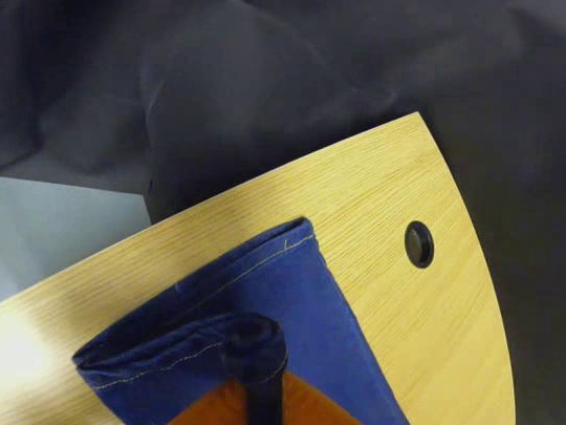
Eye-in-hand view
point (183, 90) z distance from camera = 60.2 cm
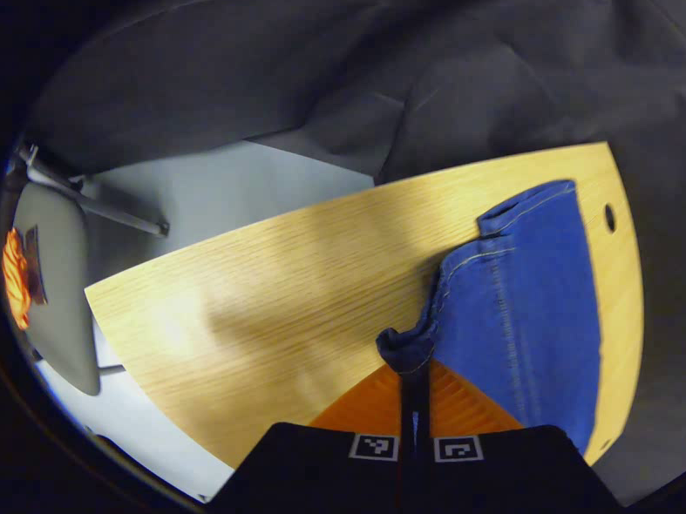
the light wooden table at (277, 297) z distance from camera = 17.6 cm
